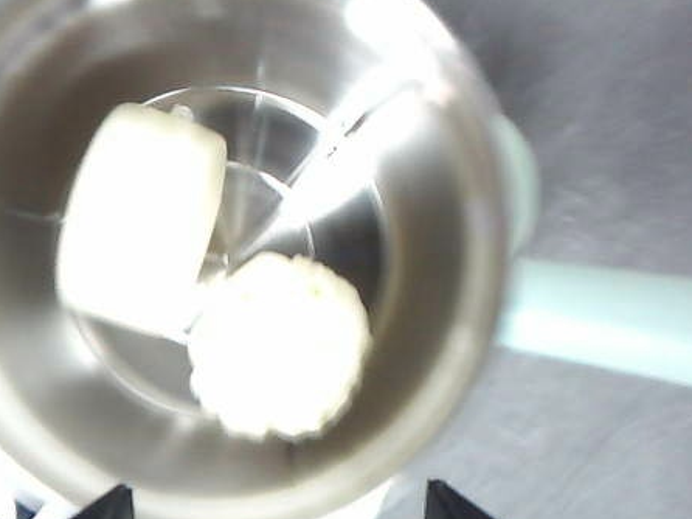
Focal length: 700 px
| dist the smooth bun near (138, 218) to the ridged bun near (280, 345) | 2.0 inches |
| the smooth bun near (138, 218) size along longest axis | 2.4 inches |
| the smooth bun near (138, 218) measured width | 1.5 inches |
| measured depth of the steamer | 7.1 inches |
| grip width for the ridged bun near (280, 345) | 2.0 inches |
